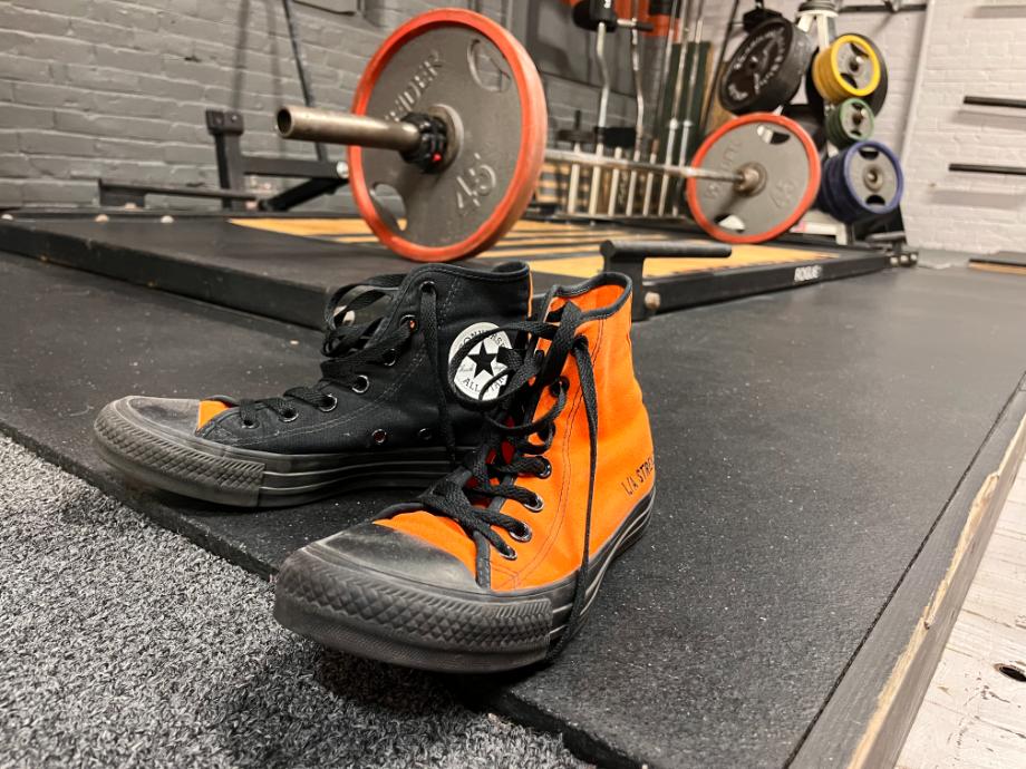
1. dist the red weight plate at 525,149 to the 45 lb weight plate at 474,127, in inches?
5.3 in
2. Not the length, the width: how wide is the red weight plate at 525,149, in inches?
14.8 in
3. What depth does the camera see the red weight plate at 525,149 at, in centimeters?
149.1 cm
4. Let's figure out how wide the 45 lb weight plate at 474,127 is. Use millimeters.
399 mm
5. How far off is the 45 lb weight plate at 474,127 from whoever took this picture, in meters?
1.584 m
